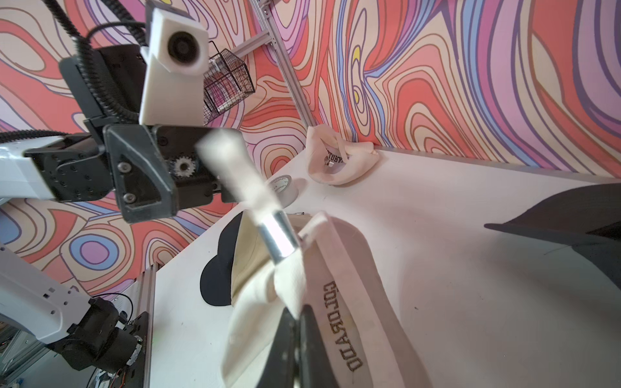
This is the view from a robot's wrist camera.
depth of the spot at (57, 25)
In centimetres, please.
Roughly 50.2 centimetres

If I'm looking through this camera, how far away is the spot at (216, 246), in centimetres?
Roughly 63.9 centimetres

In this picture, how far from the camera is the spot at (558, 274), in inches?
Roughly 10.2 inches

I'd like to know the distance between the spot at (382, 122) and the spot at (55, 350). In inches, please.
Roughly 31.8 inches

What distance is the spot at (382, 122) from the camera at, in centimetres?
Roughly 61.1 centimetres

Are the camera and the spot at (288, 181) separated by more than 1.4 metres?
No

